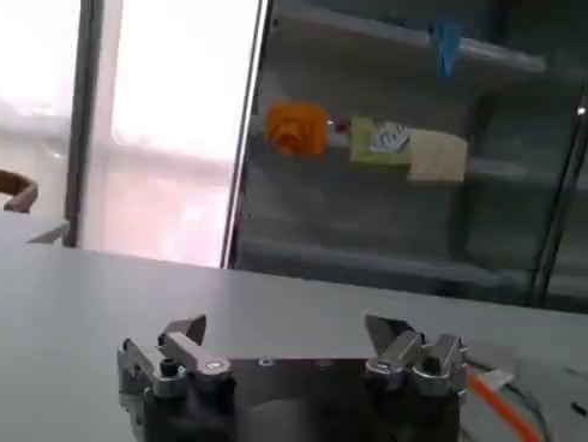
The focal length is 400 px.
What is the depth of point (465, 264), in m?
1.385
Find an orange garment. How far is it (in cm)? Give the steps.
Pixel: (294, 125)
Opposite edges: (263, 129), (327, 129)
Size in the image = 327 - 263 = 64 px
Real size ≈ 18.7 cm
Depth = focal length · real size / size in the image = 400 · 18.7 / 64 = 116.9 cm
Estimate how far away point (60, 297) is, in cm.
47.5
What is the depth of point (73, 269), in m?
0.567
